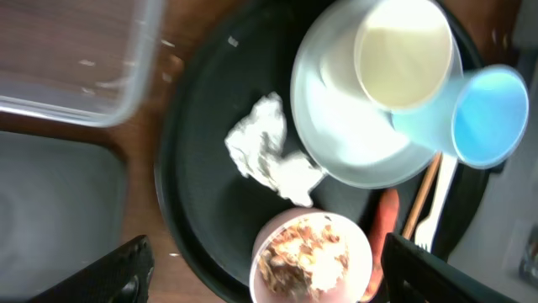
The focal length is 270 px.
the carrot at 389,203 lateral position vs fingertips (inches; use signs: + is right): +5.1
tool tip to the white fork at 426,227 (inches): 11.8
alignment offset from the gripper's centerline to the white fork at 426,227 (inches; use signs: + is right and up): (+7.4, -5.9)
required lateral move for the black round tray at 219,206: left
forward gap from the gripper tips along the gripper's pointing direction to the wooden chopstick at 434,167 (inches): 8.1
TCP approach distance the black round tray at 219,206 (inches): 5.8
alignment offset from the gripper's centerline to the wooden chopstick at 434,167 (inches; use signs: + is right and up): (+7.5, -3.2)
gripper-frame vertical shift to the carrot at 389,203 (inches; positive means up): -4.2
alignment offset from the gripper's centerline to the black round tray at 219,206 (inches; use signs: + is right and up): (-1.9, -3.7)
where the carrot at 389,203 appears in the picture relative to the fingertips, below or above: above
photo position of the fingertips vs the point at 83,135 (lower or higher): lower
